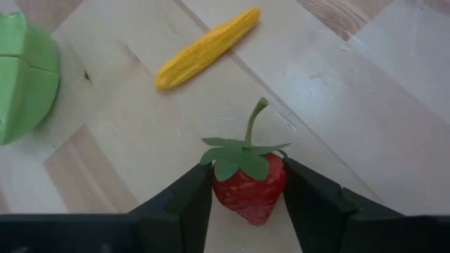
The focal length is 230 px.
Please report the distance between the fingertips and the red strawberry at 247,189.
2cm
